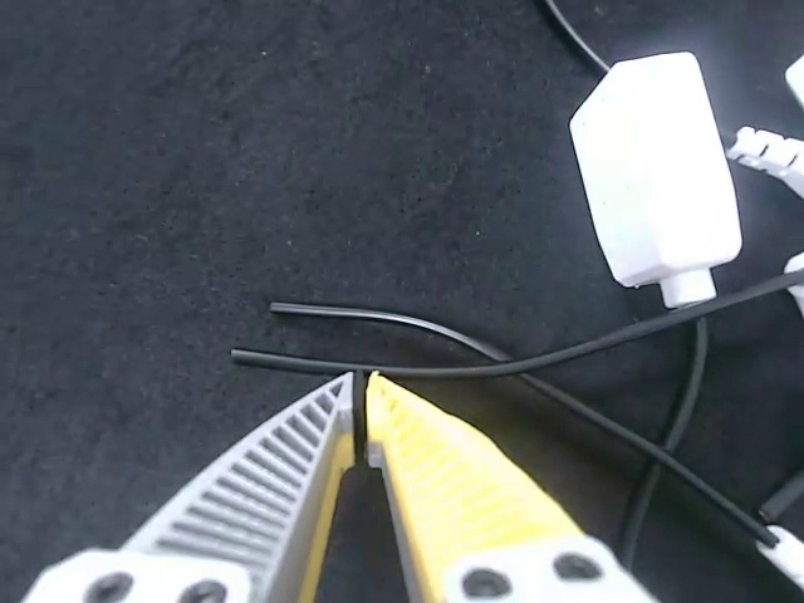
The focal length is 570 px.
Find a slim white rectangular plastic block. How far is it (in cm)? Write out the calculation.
Position in the image: (651, 160)
Opposite edges: (627, 61), (688, 303)
Span in the image = √((688 − 627)² + (303 − 61)²) = 250 px
Actual span ≈ 5.6 cm
Depth = focal length × actual span ÷ span in the image = 570 × 5.6 ÷ 250 = 12.8 cm
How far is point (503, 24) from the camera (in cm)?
15.9
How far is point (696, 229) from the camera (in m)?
0.124
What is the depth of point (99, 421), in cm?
13.8
